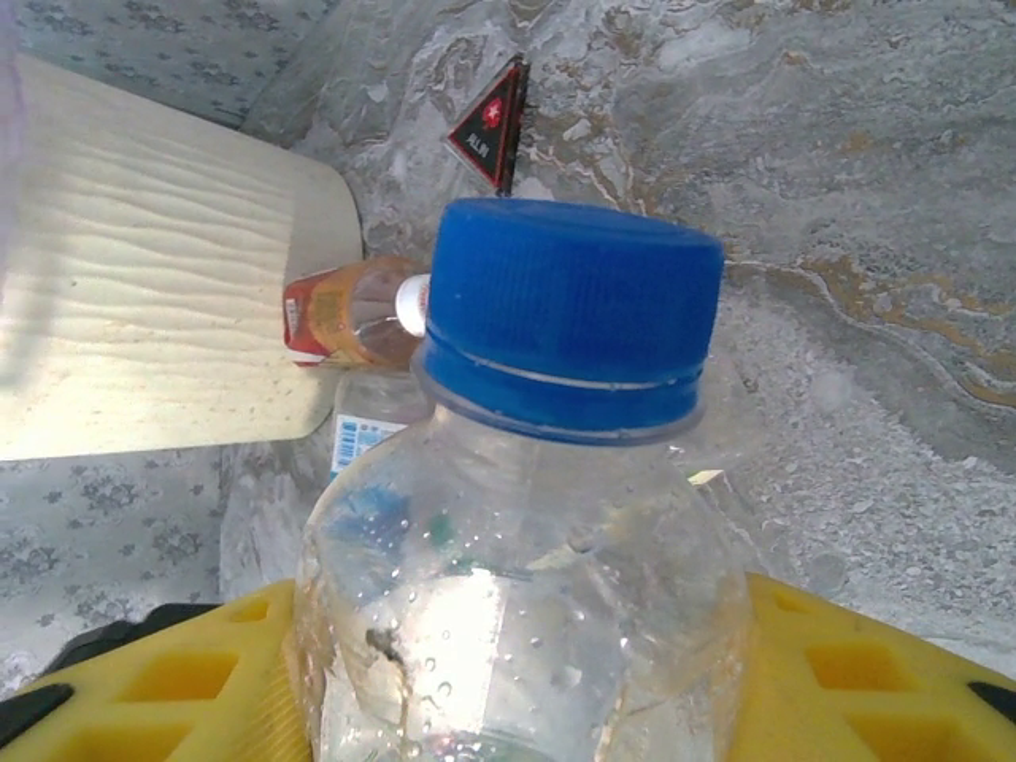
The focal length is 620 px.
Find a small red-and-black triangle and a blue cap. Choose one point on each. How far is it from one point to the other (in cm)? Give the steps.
Small red-and-black triangle: pixel (484, 138), depth ≈ 31.3 cm
Blue cap: pixel (573, 313), depth ≈ 6.3 cm
Gap across the image ≈ 11.8 cm
Depth gap = 31.3 - 6.3 = 25.0 cm
Total distance = √(gap across the image² + depth gap²) = √(11.8² + 25.0²) = 27.6 cm
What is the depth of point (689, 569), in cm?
7.7
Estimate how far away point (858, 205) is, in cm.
18.3
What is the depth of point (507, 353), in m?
0.064
